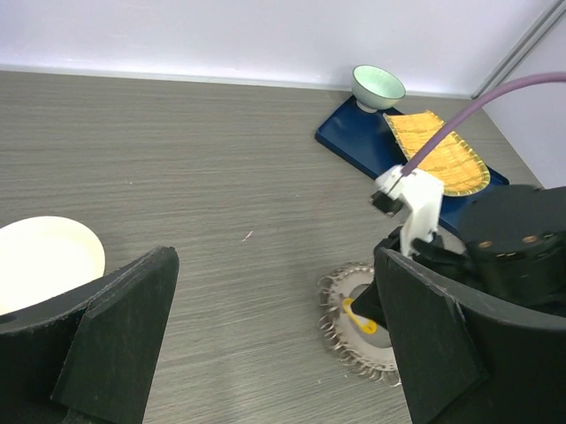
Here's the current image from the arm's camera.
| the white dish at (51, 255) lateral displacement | left by 23.0 cm |
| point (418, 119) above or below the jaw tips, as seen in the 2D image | above |
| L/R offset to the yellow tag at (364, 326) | right by 10.2 cm |
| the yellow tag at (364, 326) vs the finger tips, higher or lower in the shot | lower |
